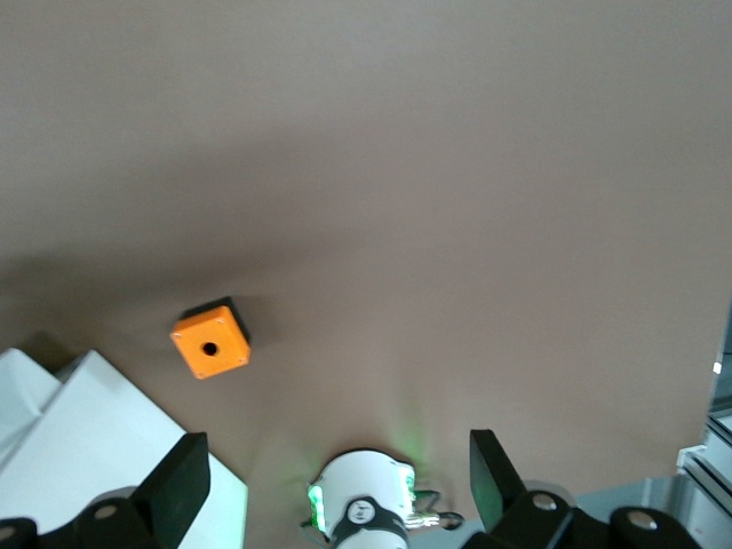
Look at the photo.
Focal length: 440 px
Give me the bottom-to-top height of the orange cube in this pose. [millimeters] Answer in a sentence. The orange cube rises 64 mm from the work surface.
